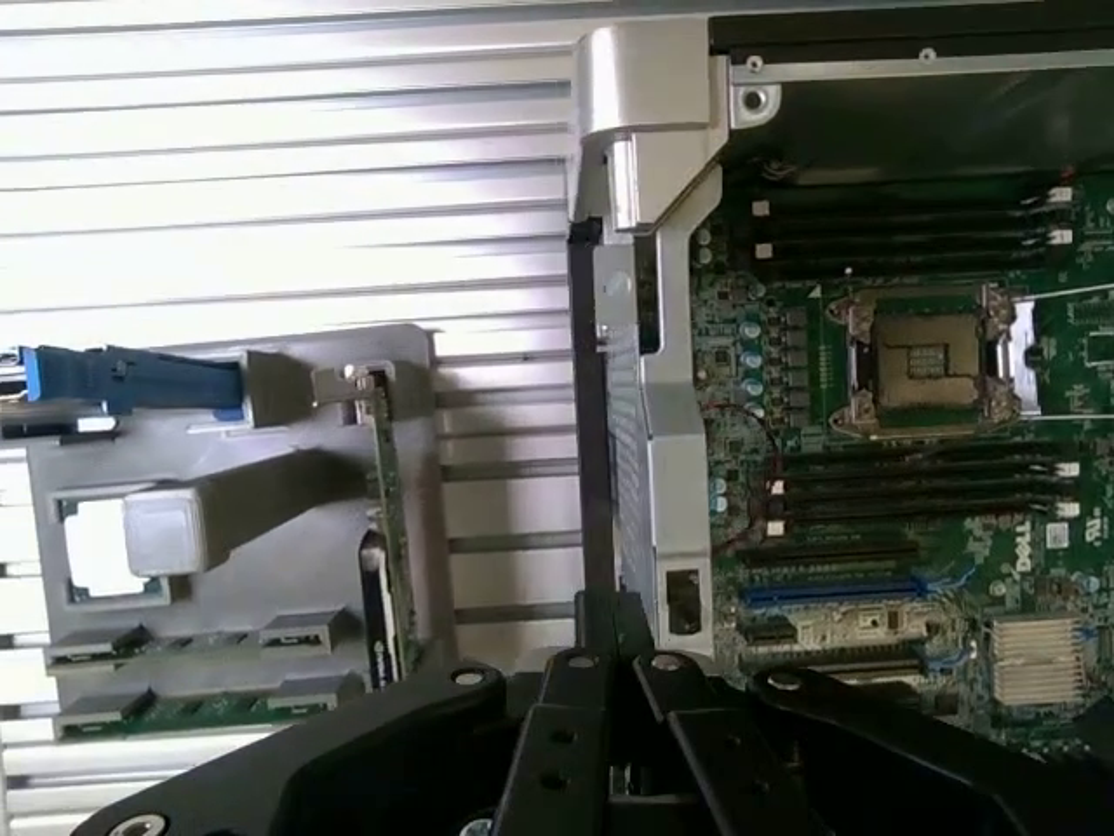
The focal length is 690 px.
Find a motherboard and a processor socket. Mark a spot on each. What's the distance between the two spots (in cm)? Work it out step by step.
Motherboard: at (902, 340), depth ≈ 34.9 cm
Processor socket: at (926, 375), depth ≈ 35.0 cm
Difference in the image plane ≈ 2.2 cm
Depth difference = 35.0 - 34.9 = 0.1 cm
Distance = √(difference in the image plane² + depth difference²) = √(2.2² + 0.1²) = 2.2 cm
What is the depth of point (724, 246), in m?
0.348
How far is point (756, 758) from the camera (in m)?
0.080
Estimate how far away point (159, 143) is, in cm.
36.8
